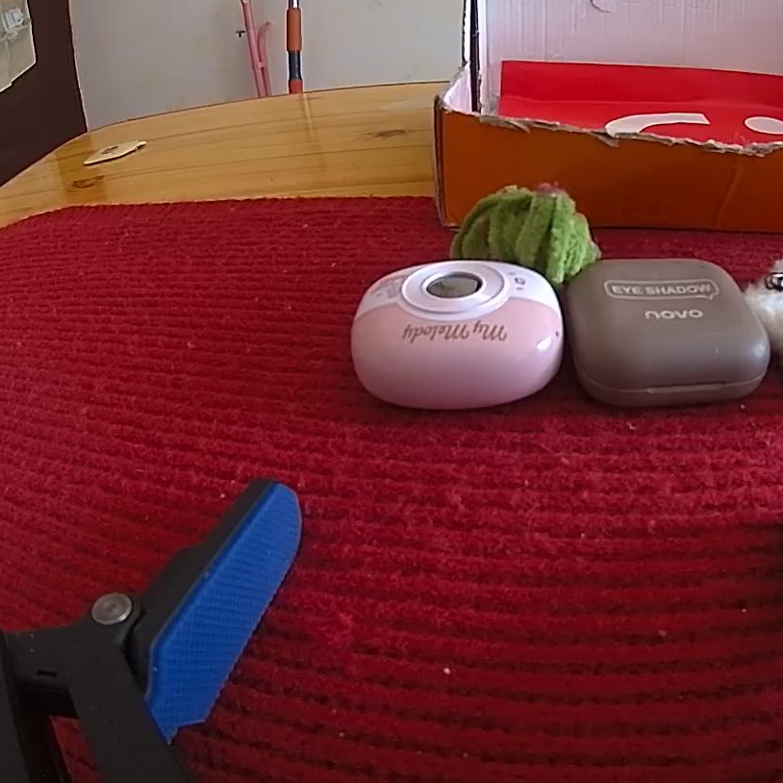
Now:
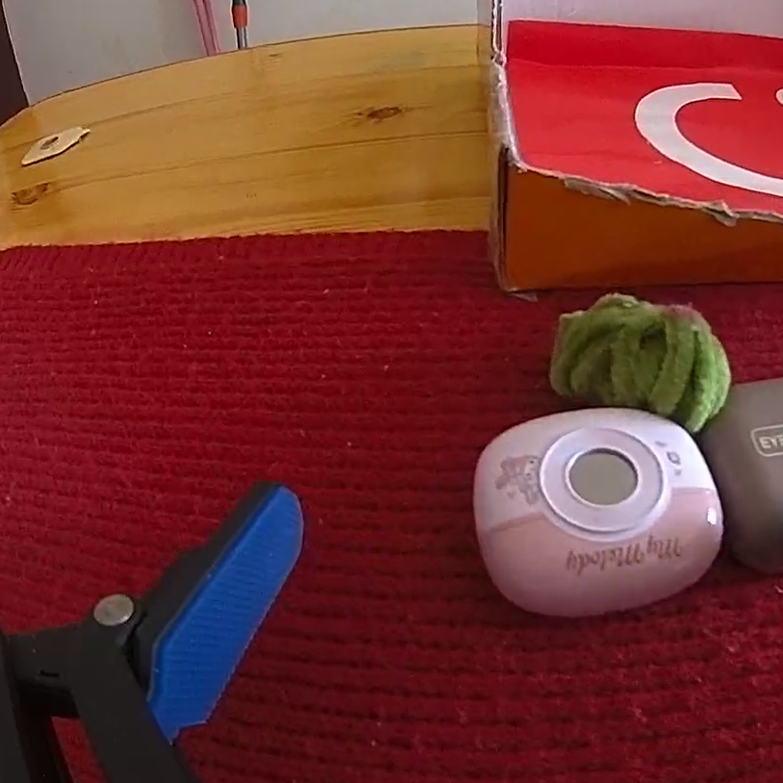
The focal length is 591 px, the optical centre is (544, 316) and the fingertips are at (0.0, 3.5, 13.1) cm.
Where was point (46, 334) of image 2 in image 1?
[82, 254]
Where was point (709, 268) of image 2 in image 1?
[615, 204]
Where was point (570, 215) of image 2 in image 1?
[491, 154]
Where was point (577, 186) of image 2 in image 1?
[489, 120]
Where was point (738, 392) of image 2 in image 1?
[604, 263]
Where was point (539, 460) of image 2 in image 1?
[407, 276]
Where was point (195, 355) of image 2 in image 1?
[193, 261]
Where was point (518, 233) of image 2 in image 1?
[450, 169]
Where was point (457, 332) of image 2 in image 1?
[398, 249]
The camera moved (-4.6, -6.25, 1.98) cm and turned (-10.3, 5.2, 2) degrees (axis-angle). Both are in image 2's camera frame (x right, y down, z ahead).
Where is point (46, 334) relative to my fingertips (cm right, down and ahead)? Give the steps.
Same point in image 1: (82, 254)
Lens distortion: too large to triangulate
Estimated depth: about 16.1 cm
Right of the camera: about -18.4 cm
Down from the camera: about 0.7 cm
Offset = (right, down, depth) - fingertips = (-18.4, 0.7, 16.1) - (0.0, 3.5, 13.1) = (-18.4, -2.8, 3.0) cm
If I closed now, would that point be between the fingertips? no
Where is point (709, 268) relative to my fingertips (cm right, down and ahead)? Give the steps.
Same point in image 1: (615, 204)
Lens distortion: small
Without the rotation = (615, 204) rotated by (10.3, -5.2, -2) degrees = (557, 88)
Parallax in y = 88 - 268 = -180 px
Pixels from centre = 88 - 316 = -228 px
Depth = (focal length * move down - pixels from centre * move ahead) / parallax = (591 * (-6.25) - (-228) * 1.98) / (-180) = (-3693.75 - (-451.44)) / (-180) = -3242.31 / (-180) = 18.0 cm
Right of the camera: about 5.2 cm
Down from the camera: about -1.5 cm
Offset = (right, down, depth) - fingertips = (5.2, -1.5, 18.0) - (0.0, 3.5, 13.1) = (5.2, -5.0, 4.9) cm
If I closed now, would that point be between the fingertips? no
